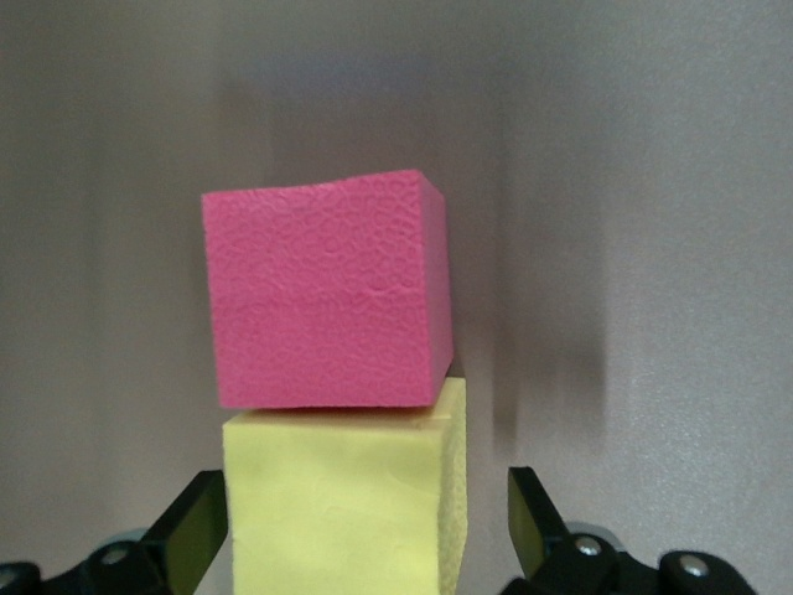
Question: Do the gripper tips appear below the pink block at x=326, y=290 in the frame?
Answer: yes

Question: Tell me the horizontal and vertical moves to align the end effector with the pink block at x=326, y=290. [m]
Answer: 0.008 m to the left, 0.066 m up

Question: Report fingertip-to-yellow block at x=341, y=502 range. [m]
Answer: 0.042 m

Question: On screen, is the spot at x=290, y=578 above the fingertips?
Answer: no

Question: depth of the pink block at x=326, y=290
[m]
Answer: 0.122 m

